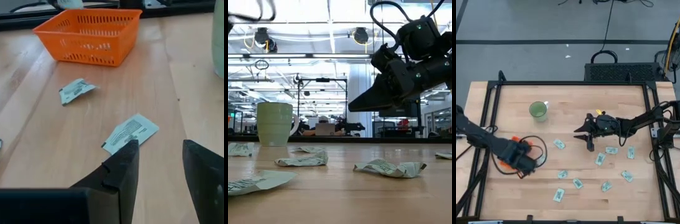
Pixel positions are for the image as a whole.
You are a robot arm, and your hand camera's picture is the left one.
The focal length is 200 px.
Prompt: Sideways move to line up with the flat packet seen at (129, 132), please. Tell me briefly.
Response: Around 2.2 cm to the left.

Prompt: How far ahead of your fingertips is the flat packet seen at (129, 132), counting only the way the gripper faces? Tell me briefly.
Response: 10.3 cm ahead.

